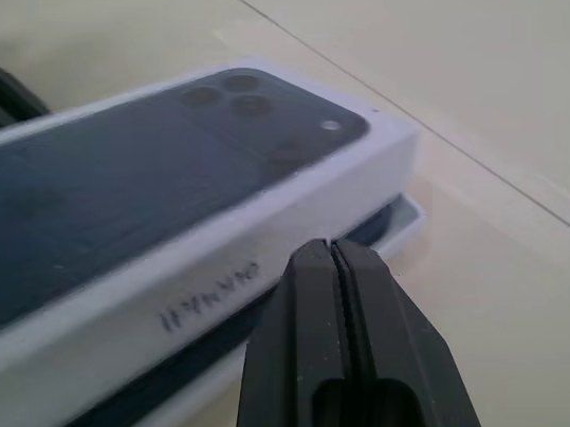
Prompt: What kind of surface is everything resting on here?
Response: A smooth, pale beige surface

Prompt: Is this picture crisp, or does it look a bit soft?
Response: It looks soft and blurry, with little fine detail.

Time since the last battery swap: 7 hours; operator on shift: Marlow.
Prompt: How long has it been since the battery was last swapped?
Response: It has been 7 hours since the last battery swap.

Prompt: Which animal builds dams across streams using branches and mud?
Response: The beaver

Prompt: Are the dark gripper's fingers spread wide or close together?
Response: Close together

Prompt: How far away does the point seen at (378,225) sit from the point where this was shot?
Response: 6 inches

